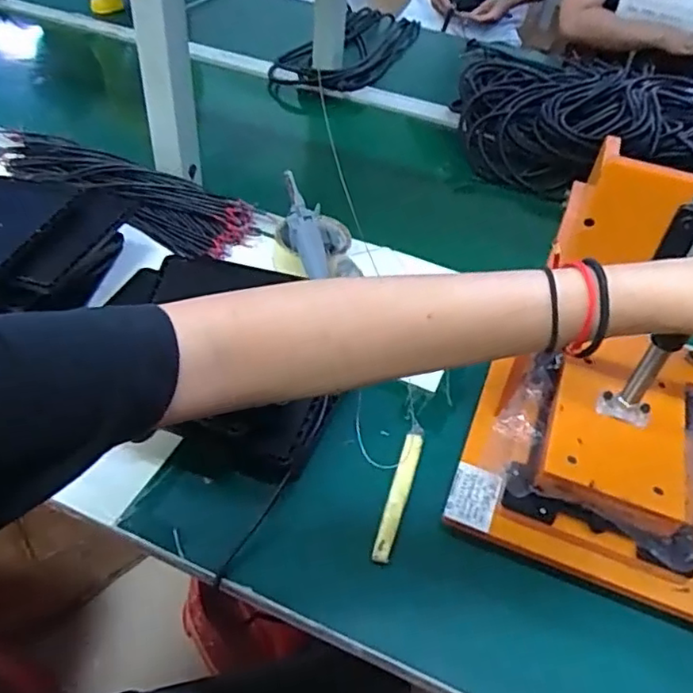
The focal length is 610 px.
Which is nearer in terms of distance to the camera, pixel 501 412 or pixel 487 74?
pixel 501 412

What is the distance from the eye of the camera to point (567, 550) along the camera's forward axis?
46.8cm

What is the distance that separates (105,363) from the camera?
284mm

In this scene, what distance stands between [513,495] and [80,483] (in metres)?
0.337

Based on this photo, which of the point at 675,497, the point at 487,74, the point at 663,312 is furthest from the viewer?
the point at 487,74

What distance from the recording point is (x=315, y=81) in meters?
1.101

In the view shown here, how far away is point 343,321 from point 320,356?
0.84 inches

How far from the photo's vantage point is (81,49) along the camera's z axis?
58.55 inches

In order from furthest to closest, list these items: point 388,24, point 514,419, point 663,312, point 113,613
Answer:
point 388,24 → point 113,613 → point 514,419 → point 663,312

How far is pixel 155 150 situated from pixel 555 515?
33.98 inches

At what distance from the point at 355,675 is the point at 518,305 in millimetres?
467

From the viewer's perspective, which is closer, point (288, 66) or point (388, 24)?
point (288, 66)

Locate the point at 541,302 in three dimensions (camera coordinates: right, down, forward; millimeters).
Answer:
(96, -22, 300)

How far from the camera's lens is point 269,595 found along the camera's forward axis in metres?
0.448

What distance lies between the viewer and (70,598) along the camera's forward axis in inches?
42.79

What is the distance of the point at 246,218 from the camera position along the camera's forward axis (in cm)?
73.8

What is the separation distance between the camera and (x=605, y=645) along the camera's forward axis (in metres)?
0.462

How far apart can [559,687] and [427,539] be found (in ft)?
0.473

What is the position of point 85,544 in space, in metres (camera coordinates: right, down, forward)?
(-0.437, 0.330, 1.026)

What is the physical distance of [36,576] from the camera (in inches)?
39.61

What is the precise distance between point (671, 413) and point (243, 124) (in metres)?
0.973

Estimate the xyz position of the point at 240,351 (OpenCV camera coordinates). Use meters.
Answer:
(-0.053, 0.003, 0.306)

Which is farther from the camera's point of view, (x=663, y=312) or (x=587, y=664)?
(x=587, y=664)
